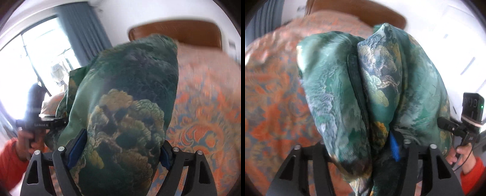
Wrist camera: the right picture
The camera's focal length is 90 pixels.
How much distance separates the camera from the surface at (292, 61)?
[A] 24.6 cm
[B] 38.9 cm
A
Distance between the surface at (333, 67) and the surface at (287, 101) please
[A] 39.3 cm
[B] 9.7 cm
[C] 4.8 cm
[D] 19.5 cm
D
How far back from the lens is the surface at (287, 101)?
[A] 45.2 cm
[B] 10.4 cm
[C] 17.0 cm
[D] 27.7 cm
C
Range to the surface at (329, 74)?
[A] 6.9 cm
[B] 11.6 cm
A
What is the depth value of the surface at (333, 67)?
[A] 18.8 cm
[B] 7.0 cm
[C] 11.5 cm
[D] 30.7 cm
B
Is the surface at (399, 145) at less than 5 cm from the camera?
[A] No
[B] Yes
A
